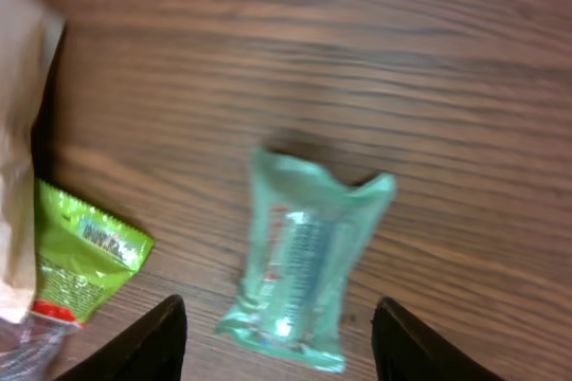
[request] Does the green packet seen at (91, 249) fall inside the right half of the frame? Return JSON.
[reply] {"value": "no"}
[request] To pan the camera from the green packet seen at (91, 249) toward the teal wipes packet seen at (317, 216), which way should it turn, left or right? Return JSON.
[reply] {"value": "right"}
